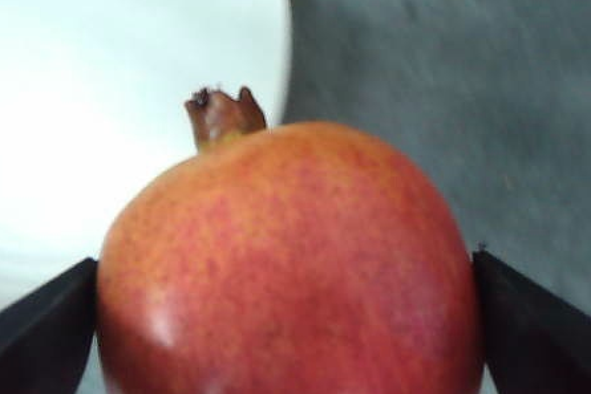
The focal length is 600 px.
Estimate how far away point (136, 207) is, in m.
0.11
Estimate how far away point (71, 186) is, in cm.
22.5
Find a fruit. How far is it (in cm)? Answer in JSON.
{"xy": [287, 303], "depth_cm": 9.3}
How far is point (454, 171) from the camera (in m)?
0.21
